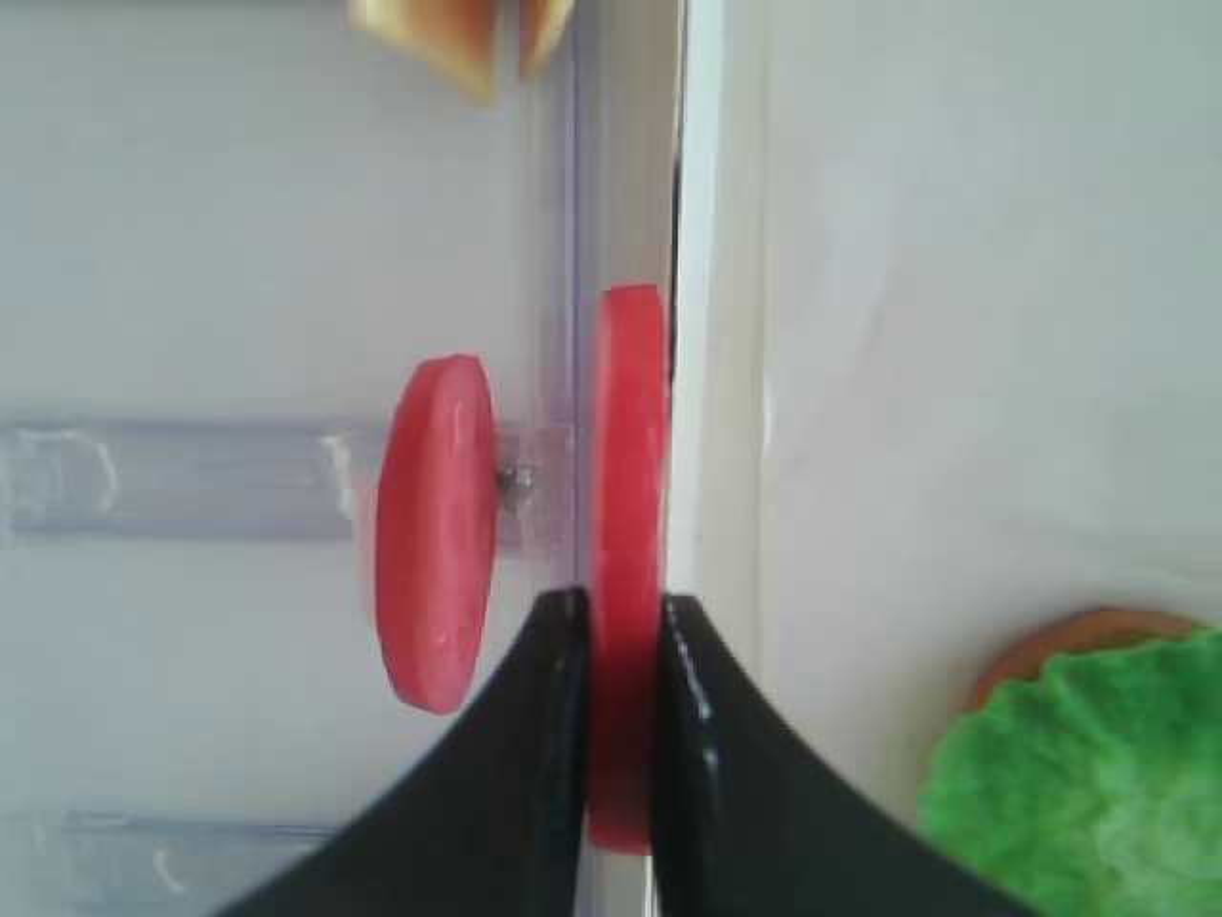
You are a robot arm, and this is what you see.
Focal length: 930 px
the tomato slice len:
66 mm
